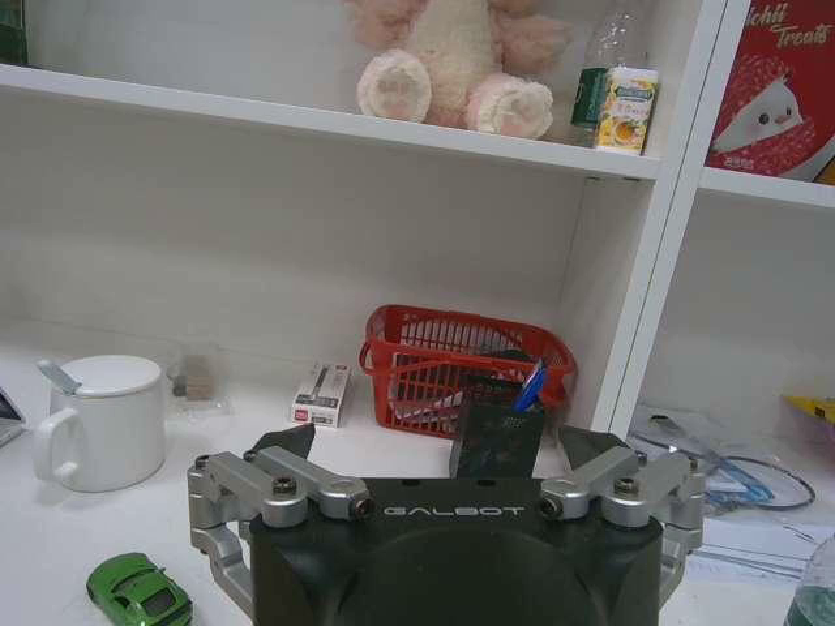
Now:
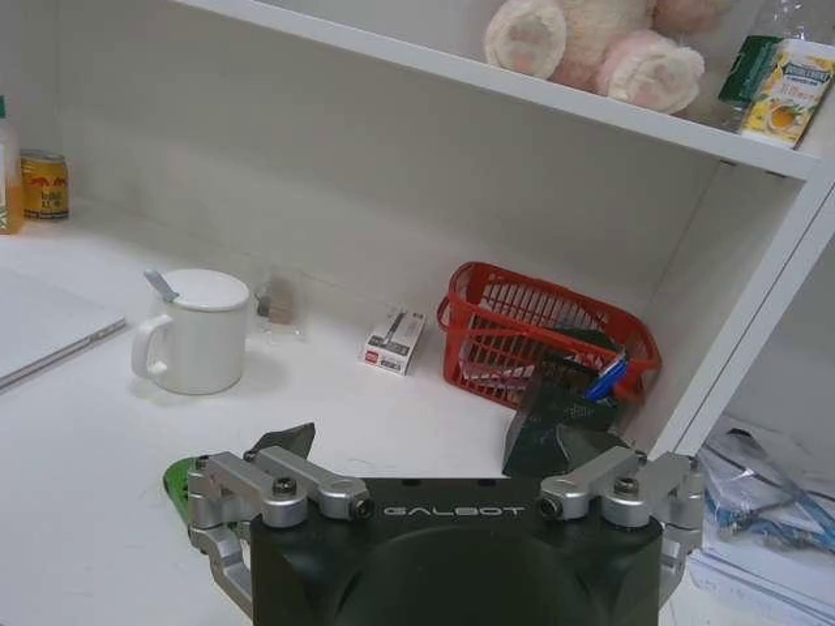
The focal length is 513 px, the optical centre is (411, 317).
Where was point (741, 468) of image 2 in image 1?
[666, 447]
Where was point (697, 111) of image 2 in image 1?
[556, 135]
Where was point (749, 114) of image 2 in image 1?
[598, 132]
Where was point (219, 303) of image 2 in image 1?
[129, 385]
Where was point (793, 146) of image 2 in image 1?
[639, 153]
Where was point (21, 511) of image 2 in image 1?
out of view
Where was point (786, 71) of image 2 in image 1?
[618, 93]
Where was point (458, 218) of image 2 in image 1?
[364, 266]
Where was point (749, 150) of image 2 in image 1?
[606, 161]
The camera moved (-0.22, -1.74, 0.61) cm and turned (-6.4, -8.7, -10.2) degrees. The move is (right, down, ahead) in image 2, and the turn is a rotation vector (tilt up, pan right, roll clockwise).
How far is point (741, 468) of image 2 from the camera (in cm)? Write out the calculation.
Match in image 1: (666, 447)
Lens distortion: small
Corrected for the turn = (666, 447) rotated by (6.4, 8.7, 10.2) degrees = (738, 449)
Parallax in y = 449 - 468 = -19 px
Pixels from centre = 449 - 317 = 132 px
Depth = (focal length · move down - pixels from centre · move ahead) / parallax = (513 · (-1.74) - 132 · 0.61) / (-19) = (-892.62 - 80.52) / (-19) = -973.14 / (-19) = 51.2 cm
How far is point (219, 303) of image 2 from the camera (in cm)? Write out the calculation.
Match in image 1: (129, 385)
Lens distortion: small
Corrected for the turn = (129, 385) rotated by (6.4, 8.7, 10.2) degrees = (222, 284)
Parallax in y = 284 - 303 = -19 px
Pixels from centre = 284 - 317 = -33 px
Depth = (focal length · move down - pixels from centre · move ahead) / parallax = (513 · (-1.74) - (-33) · 0.61) / (-19) = (-892.62 - (-20.13)) / (-19) = -872.49 / (-19) = 45.9 cm
